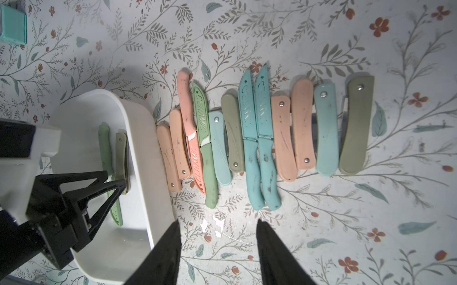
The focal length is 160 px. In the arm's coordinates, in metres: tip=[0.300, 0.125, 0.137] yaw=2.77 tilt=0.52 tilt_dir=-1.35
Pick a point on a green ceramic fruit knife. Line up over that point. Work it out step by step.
Green ceramic fruit knife: at (200, 103)
Where the gripper would land: (250, 177)
Offset right in the picture ≈ -0.071 m
Offset up in the picture ≈ 0.094 m
Picture right, in the arm's axes = (cos(yaw), sin(yaw)) = (cos(2.77), sin(2.77)) = (-0.932, 0.363)
Picture up, in the arm's axes = (-sin(yaw), cos(yaw)) = (-0.363, -0.932)
Move = offset right × picture right + offset up × picture up = -0.071 × (-0.932, 0.363) + 0.094 × (-0.363, -0.932) = (0.032, -0.113) m
Goal = tip + move = (0.300, 0.125) + (0.032, -0.113) = (0.332, 0.012) m
Length of the move = √(0.032² + (-0.113)²) = 0.117 m
Lined up already (within 0.02 m)? 0.117 ≥ 0.02, so no
